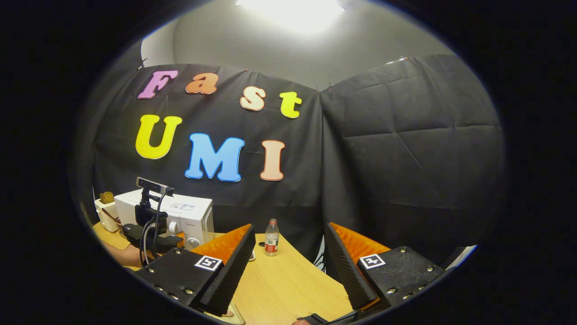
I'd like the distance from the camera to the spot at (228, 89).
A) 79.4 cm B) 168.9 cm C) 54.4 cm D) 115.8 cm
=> A
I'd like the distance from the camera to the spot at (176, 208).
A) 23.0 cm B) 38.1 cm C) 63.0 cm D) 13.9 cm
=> B
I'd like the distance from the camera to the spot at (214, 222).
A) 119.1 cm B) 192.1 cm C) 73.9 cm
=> C
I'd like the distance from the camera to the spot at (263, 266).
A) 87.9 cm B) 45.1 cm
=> B
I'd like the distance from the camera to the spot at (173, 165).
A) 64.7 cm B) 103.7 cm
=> A
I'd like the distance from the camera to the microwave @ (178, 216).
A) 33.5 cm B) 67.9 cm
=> A
